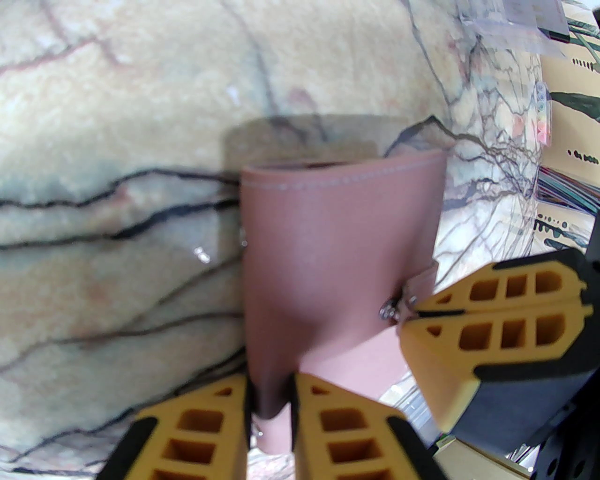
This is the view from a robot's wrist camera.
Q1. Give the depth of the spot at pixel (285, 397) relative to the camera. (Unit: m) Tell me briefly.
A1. About 0.087m.

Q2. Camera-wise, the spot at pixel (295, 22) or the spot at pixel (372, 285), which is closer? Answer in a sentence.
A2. The spot at pixel (295, 22) is in front.

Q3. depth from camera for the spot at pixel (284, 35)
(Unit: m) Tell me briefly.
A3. Somewhere near 0.066m.

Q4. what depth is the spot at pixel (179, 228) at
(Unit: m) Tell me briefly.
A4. Close to 0.067m.

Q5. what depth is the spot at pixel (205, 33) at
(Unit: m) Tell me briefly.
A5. Looks like 0.056m.

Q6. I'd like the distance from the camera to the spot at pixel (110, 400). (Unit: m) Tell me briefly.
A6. Looks like 0.067m.

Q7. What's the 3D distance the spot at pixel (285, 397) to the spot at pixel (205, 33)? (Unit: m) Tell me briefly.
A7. Roughly 0.101m in a straight line.

